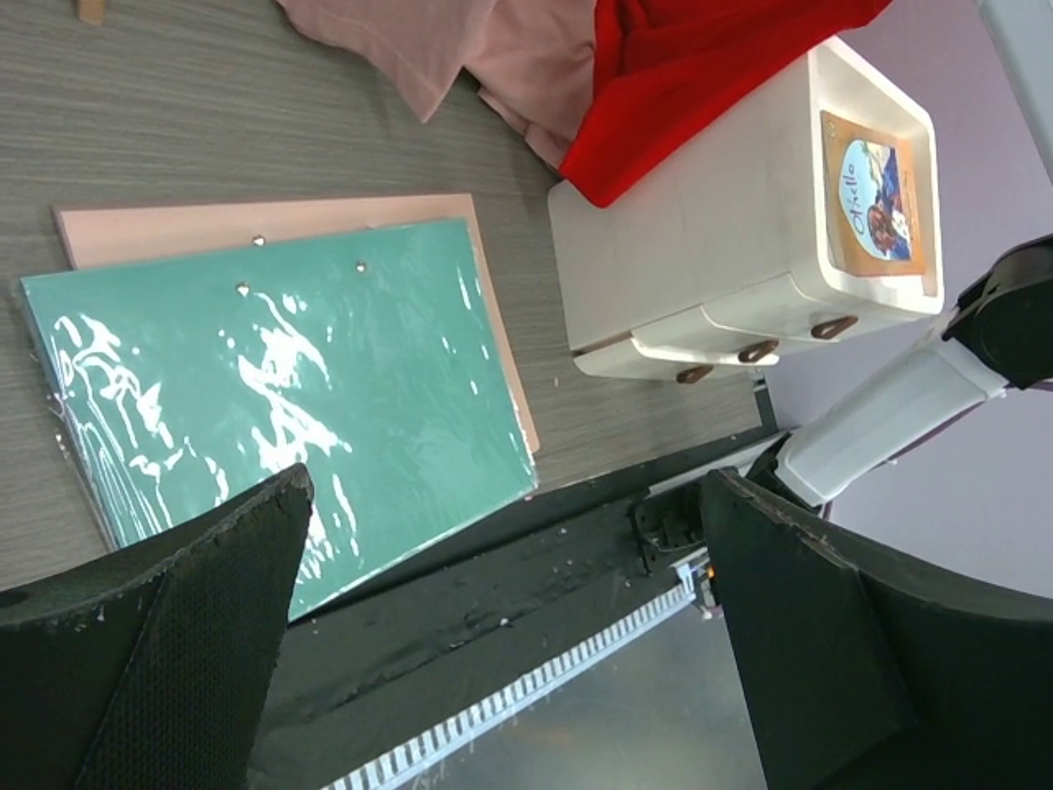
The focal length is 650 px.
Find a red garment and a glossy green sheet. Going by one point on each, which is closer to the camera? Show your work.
Red garment: pixel (678, 61), depth ≈ 52.9 cm
Glossy green sheet: pixel (341, 354), depth ≈ 45.0 cm
Comparison: 45.0 < 52.9
Closer to the camera: glossy green sheet
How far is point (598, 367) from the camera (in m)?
0.629
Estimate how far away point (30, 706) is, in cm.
6.2
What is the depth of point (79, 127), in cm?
38.9
